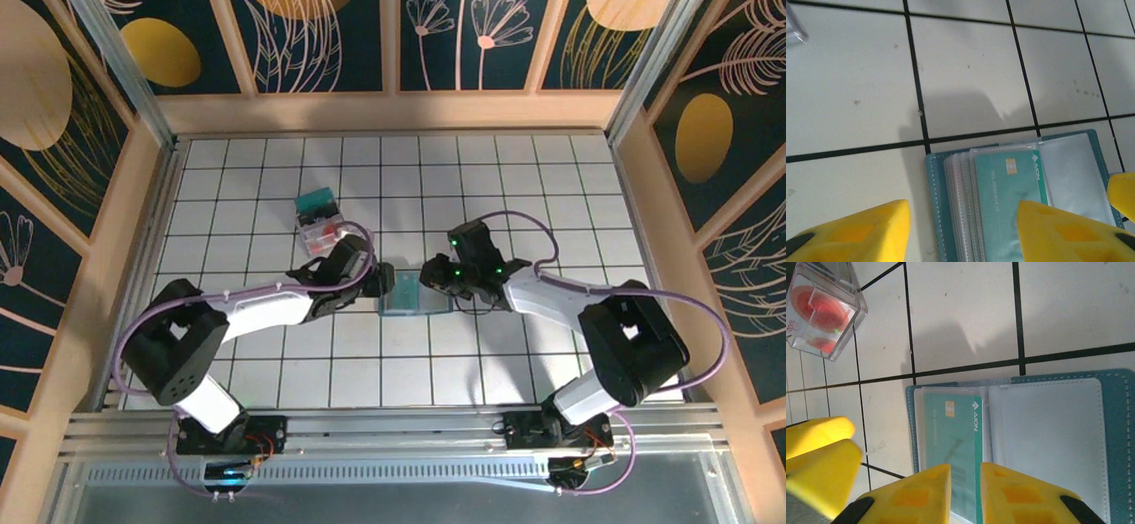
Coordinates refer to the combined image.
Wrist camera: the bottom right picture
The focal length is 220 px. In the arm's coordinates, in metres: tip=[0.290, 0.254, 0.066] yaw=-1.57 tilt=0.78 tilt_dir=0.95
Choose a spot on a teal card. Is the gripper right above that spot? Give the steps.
Teal card: at (950, 431)
Going straight down, the gripper lands at: (1013, 448)
Offset right in the picture: about -0.045 m
Offset up in the picture: about 0.007 m
Picture right, in the arm's axes = (cos(yaw), sin(yaw)) = (cos(-1.57), sin(-1.57)) = (0.001, -1.000)
Picture up, in the arm's axes = (-sin(yaw), cos(yaw)) = (1.000, 0.001)
Move = offset right * picture right + offset up * picture up = -0.045 * (0.001, -1.000) + 0.007 * (1.000, 0.001) = (0.007, 0.045) m
Target = tip + move = (0.290, 0.254) + (0.007, 0.045) = (0.297, 0.299) m
Length of the move = sqrt(0.007^2 + 0.045^2) = 0.046 m
Lined up (within 0.02 m)? 0.046 >= 0.02, so no
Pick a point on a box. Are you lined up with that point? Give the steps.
Box: at (821, 311)
Going straight down, the gripper lands at: (1013, 448)
Offset right in the picture: about -0.198 m
Offset up in the picture: about 0.120 m
Picture right, in the arm's axes = (cos(yaw), sin(yaw)) = (cos(-1.57), sin(-1.57)) = (0.001, -1.000)
Picture up, in the arm's axes = (-sin(yaw), cos(yaw)) = (1.000, 0.001)
Move = offset right * picture right + offset up * picture up = -0.198 * (0.001, -1.000) + 0.120 * (1.000, 0.001) = (0.120, 0.198) m
Target = tip + move = (0.290, 0.254) + (0.120, 0.198) = (0.410, 0.452) m
Length of the move = sqrt(0.120^2 + 0.198^2) = 0.232 m
Lined up (within 0.02 m)? 0.232 >= 0.02, so no
